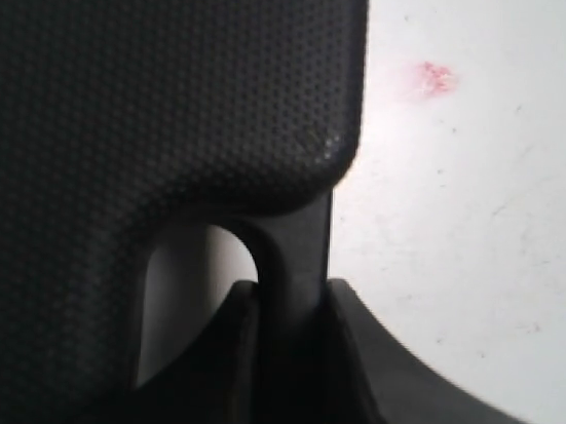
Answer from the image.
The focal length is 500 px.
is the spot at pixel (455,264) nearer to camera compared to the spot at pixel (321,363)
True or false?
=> false
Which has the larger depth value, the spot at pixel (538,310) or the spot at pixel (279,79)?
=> the spot at pixel (538,310)
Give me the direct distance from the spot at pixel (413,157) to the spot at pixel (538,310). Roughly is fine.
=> around 7 cm
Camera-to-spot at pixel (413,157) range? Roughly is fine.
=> around 16 cm
